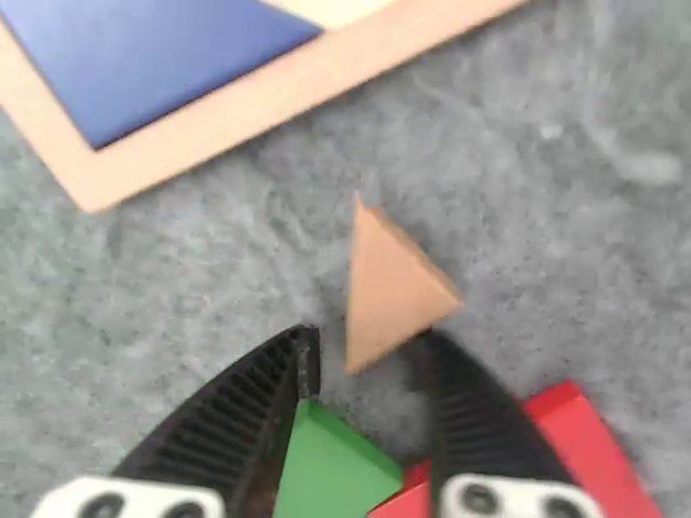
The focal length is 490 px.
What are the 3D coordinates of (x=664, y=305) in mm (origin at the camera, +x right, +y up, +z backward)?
(82, -12, -130)

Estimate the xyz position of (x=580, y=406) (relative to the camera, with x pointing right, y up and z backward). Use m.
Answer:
(0.059, -0.039, -0.128)

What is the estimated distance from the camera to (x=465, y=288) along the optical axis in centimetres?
12.4

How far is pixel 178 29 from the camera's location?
0.292 ft

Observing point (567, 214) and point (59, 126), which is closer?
point (59, 126)

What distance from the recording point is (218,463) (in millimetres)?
82

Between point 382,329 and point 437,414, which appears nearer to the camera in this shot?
point 437,414

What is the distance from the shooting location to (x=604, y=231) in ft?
0.395

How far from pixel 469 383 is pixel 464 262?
0.032 m

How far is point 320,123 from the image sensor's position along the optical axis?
0.105 m

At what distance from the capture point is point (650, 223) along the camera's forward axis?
0.395 ft

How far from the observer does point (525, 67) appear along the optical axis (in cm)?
10.4

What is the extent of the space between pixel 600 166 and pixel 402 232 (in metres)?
0.048

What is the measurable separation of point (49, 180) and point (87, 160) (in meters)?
0.017

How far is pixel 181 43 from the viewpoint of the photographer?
9.0 cm

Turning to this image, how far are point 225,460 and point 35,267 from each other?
0.069 meters

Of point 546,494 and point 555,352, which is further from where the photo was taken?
point 555,352

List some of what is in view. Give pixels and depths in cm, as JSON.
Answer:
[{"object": "grey mat", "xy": [561, 162], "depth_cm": 11.2}, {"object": "tan triangle", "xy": [392, 282], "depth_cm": 11.5}, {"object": "indigo triangle", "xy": [150, 50], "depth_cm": 9.0}, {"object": "tray", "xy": [270, 108], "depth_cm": 9.6}]
